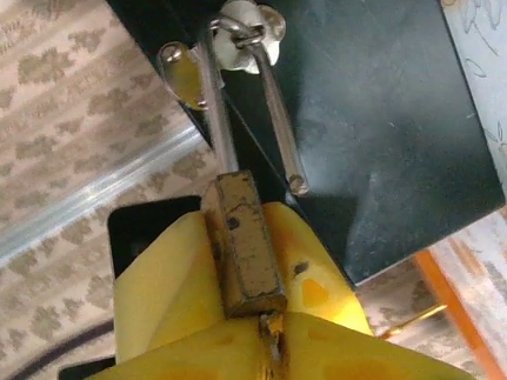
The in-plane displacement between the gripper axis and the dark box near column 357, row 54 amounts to 2.7 centimeters right and 4.2 centimeters up.
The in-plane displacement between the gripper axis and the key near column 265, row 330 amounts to 0.1 centimeters left and 0.9 centimeters up.
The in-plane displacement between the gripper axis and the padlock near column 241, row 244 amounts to 0.6 centimeters left and 2.1 centimeters up.
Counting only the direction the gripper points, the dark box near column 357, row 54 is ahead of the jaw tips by 6.9 centimeters.
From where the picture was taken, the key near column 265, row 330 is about 8.3 centimeters away.
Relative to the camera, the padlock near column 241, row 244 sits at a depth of 8.6 centimeters.
